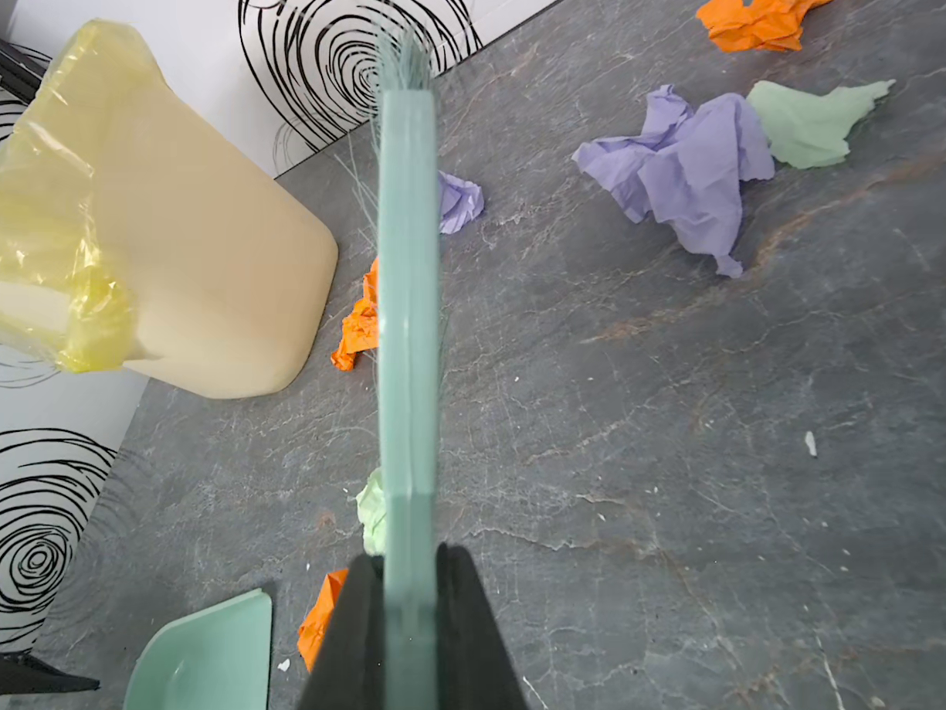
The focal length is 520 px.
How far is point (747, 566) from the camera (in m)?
0.199
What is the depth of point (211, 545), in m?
0.452
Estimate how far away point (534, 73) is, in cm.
45.3
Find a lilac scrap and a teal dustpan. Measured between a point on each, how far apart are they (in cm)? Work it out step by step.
Lilac scrap: pixel (673, 171), depth ≈ 27.6 cm
Teal dustpan: pixel (200, 680), depth ≈ 38.1 cm
Gap in the image plane ≈ 44.2 cm
Depth gap = 38.1 - 27.6 = 10.5 cm
Total distance = √(gap in the image plane² + depth gap²) = √(44.2² + 10.5²) = 45.4 cm
